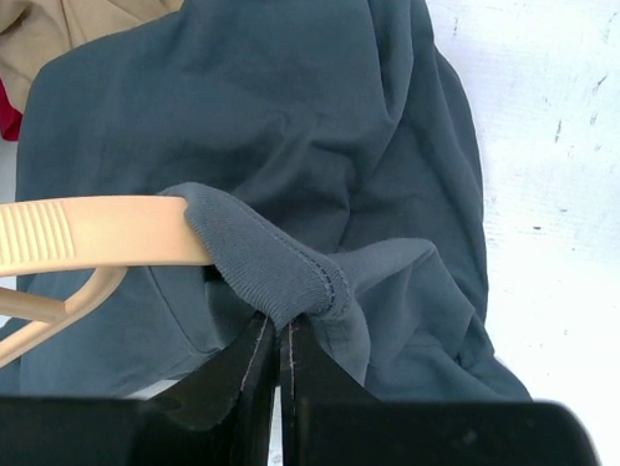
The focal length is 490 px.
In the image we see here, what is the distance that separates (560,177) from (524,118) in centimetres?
4.8

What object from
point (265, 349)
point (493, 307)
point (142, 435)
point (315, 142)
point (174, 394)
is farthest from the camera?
point (493, 307)

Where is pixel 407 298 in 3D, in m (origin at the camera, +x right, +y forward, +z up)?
(0.060, 0.301, -0.041)

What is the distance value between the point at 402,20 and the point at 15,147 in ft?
1.051

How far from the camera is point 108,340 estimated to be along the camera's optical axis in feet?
0.898

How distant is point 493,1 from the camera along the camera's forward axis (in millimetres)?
360

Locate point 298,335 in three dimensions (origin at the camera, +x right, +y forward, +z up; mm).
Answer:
(-3, 112, -24)

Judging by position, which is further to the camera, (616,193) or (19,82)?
(19,82)

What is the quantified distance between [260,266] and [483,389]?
240 millimetres

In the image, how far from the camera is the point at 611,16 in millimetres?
349

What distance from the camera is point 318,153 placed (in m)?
0.320

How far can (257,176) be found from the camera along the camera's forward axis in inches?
13.25

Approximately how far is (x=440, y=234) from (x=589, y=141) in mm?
123

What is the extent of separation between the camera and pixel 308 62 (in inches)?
12.40

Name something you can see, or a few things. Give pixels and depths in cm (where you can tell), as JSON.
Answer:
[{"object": "t-shirt", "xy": [314, 104], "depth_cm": 32.2}, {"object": "hanger", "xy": [51, 238]}]

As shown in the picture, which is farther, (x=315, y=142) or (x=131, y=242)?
(x=315, y=142)

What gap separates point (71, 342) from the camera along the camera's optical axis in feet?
0.906

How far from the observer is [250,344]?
10.6 centimetres
